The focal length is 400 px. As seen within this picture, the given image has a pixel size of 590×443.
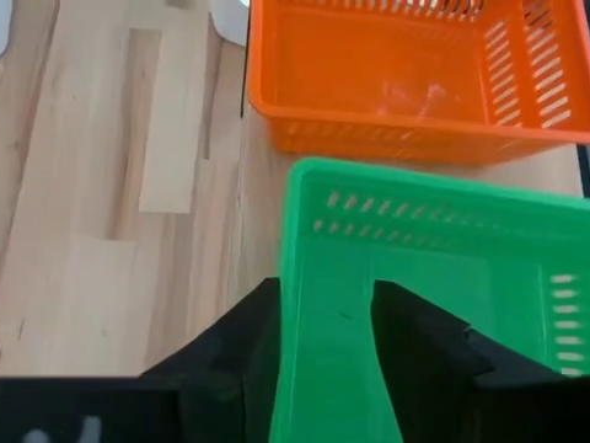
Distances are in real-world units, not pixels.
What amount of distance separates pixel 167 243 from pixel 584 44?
0.348 metres

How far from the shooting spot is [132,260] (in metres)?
0.317

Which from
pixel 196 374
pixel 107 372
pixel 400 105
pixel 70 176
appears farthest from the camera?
pixel 400 105

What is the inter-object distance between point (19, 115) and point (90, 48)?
0.085 meters

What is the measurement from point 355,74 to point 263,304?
323 mm

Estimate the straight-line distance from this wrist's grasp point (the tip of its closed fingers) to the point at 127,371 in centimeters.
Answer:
24.9

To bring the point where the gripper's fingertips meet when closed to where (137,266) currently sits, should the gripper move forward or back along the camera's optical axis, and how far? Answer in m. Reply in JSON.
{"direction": "forward", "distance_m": 0.207}

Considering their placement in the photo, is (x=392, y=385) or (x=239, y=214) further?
(x=239, y=214)

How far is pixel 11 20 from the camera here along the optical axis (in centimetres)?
35.2

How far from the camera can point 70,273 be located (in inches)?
12.08

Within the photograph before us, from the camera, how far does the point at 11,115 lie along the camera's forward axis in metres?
0.330

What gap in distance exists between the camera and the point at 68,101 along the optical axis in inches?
13.44

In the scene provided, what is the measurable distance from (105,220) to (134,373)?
0.121 meters

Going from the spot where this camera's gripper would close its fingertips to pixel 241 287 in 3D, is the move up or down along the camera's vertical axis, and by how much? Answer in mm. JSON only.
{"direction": "down", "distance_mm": 34}

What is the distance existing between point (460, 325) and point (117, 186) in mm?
313

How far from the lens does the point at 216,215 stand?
33.8 centimetres

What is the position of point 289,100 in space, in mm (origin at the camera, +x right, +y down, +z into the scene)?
(-5, -106, 352)

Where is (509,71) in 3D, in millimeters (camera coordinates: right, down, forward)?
(193, -135, 359)

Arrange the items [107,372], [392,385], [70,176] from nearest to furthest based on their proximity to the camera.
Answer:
[392,385] < [107,372] < [70,176]

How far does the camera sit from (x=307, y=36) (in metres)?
0.370

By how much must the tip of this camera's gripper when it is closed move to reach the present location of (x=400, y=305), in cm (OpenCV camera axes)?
(1.3, -0.1, -2.1)

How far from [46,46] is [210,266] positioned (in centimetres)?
24.5

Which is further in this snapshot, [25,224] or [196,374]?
[25,224]

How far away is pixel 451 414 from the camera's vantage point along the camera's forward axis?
65mm

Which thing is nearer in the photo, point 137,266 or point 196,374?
point 196,374

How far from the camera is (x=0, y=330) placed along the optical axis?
28.9 centimetres

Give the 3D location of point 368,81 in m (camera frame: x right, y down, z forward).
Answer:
(0.067, -0.127, 0.365)
